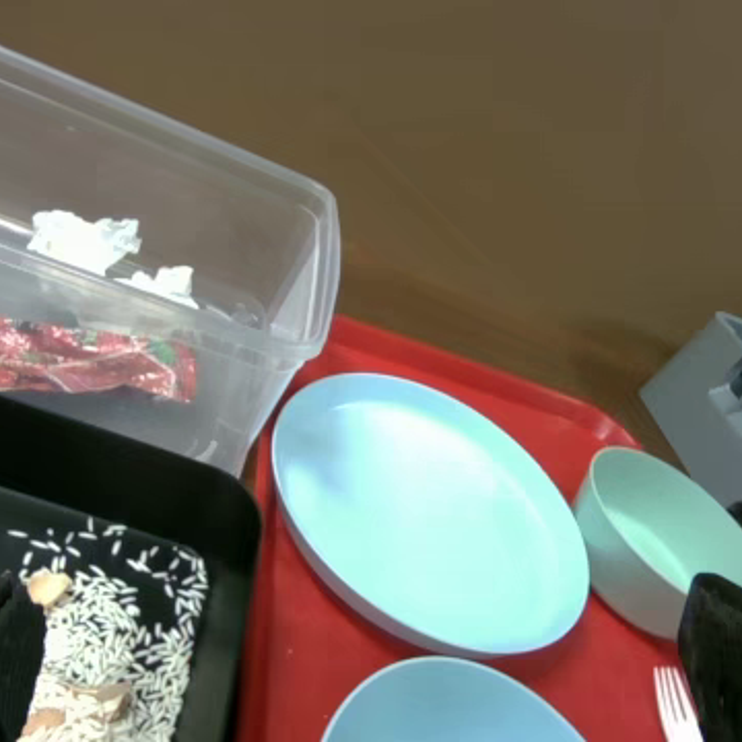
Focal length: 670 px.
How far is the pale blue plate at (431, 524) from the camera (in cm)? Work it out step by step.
True size ~ 18.0 cm
Edges: (300, 392), (550, 641)
Size in the image = sqrt((550 - 300)**2 + (641 - 392)**2) = 353 px
Depth = focal length * true size / size in the image = 670 * 18.0 / 353 = 34.2 cm
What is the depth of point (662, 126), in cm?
56.2
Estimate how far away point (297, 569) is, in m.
0.304
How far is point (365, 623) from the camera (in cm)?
29.7
